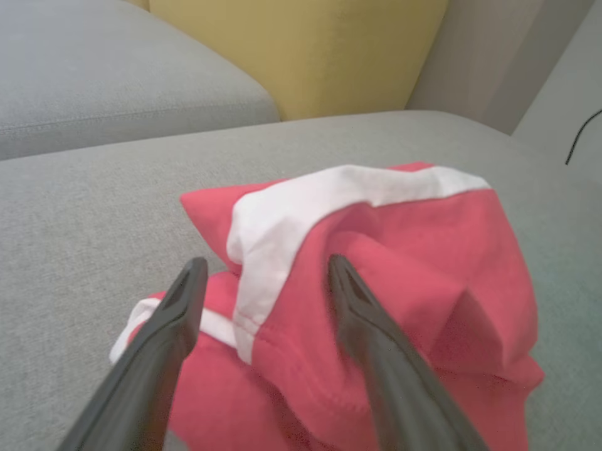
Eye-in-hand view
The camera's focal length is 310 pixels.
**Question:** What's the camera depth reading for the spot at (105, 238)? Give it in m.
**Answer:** 0.193 metres

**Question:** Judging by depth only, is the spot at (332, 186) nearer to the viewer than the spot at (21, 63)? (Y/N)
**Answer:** Y

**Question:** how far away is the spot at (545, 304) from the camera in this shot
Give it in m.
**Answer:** 0.243 metres

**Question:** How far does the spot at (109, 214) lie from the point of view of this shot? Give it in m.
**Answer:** 0.212 metres

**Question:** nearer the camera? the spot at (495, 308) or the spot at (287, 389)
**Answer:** the spot at (287, 389)

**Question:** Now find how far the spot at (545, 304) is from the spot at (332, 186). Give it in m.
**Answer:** 0.224 metres

